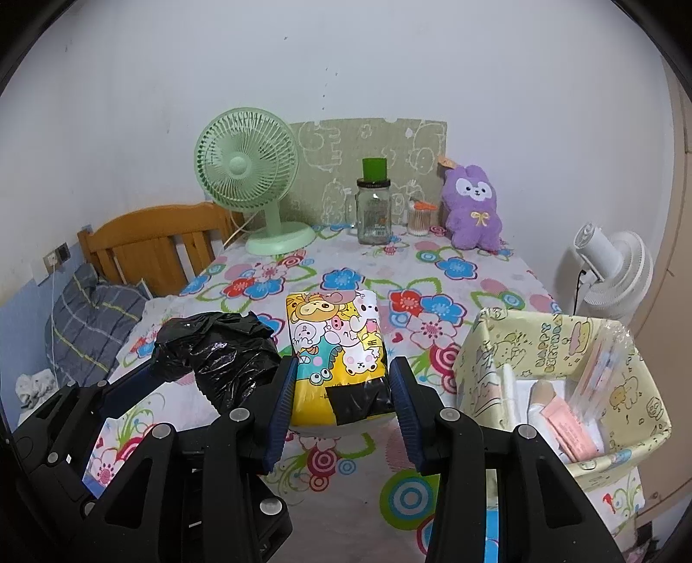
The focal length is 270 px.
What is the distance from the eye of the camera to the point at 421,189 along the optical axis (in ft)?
2.05

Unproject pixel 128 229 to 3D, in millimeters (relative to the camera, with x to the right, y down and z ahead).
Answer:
(-810, -253, 734)

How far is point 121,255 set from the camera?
81.4 centimetres

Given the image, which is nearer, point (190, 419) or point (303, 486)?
point (303, 486)

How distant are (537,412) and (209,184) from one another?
64.0 centimetres

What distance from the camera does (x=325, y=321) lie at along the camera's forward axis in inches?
5.09

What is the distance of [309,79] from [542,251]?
2.685 feet

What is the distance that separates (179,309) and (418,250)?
1.595 feet

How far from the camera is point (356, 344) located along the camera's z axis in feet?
0.41

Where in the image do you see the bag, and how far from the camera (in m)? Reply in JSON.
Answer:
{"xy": [216, 351], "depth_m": 0.121}

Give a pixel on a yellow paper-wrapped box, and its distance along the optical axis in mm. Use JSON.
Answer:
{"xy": [558, 347], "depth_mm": 204}

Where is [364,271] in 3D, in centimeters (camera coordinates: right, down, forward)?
(3.8, -4.6, 47.9)

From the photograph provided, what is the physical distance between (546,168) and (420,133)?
1.236ft

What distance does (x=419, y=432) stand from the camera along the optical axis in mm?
71

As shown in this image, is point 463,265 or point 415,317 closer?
point 415,317

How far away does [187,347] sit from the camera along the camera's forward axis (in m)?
0.12

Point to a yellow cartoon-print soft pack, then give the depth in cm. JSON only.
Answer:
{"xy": [335, 347], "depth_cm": 12.1}

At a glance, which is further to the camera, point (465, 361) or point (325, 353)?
point (465, 361)

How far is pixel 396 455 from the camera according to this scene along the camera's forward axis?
0.21 m

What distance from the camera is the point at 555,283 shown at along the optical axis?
698 mm

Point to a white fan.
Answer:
(614, 269)
